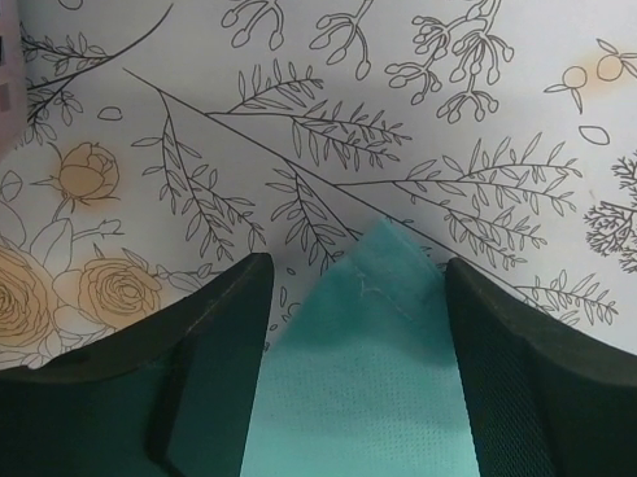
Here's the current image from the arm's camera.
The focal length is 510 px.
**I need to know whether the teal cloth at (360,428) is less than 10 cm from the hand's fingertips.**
Yes.

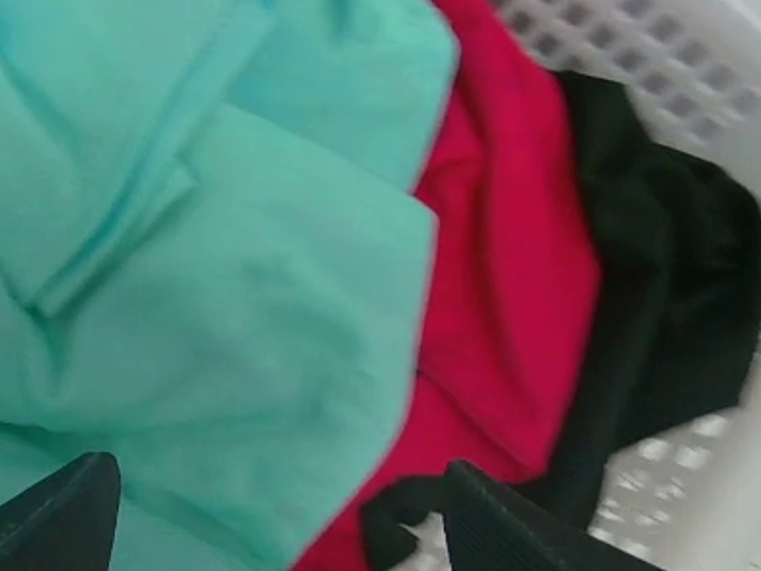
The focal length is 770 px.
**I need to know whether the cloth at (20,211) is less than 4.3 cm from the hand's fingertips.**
No.

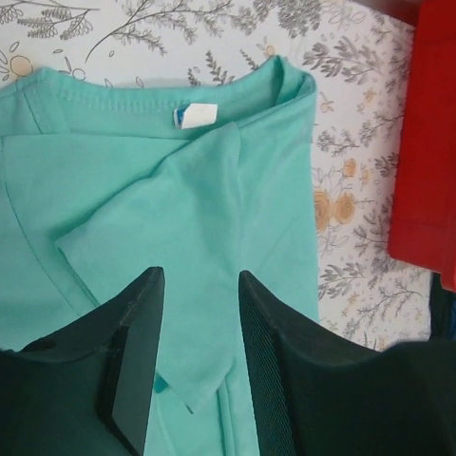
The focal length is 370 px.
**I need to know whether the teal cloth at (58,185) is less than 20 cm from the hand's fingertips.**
Yes.

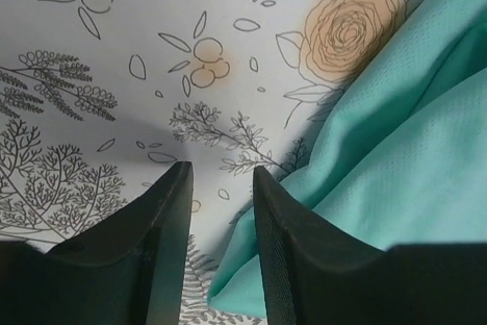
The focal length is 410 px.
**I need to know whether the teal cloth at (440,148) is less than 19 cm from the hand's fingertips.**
Yes.

